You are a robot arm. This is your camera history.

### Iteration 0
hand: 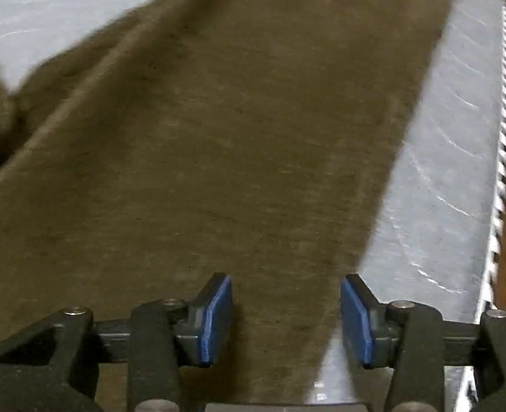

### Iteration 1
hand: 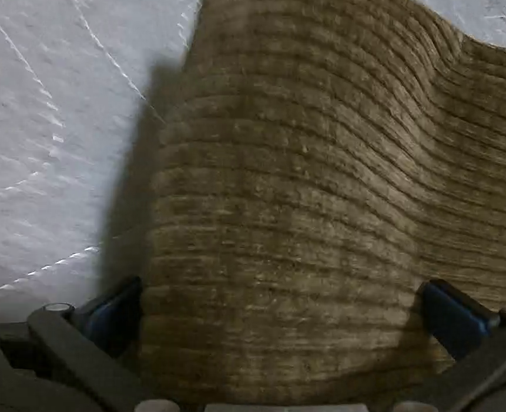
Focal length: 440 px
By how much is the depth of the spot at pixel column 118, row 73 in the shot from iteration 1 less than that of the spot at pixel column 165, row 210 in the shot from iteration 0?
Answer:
3.6 cm
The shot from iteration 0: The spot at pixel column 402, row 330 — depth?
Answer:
Roughly 9.5 cm
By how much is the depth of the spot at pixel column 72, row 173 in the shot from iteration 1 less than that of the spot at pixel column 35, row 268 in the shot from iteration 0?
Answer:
2.9 cm
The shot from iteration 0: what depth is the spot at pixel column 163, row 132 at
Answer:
Roughly 24.1 cm
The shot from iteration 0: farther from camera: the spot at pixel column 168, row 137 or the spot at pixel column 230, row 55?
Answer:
The spot at pixel column 230, row 55
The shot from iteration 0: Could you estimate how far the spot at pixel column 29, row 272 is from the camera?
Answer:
Roughly 18.6 cm
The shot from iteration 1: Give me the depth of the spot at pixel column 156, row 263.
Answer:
Roughly 11.2 cm
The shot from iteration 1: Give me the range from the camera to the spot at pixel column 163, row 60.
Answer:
Roughly 18.6 cm
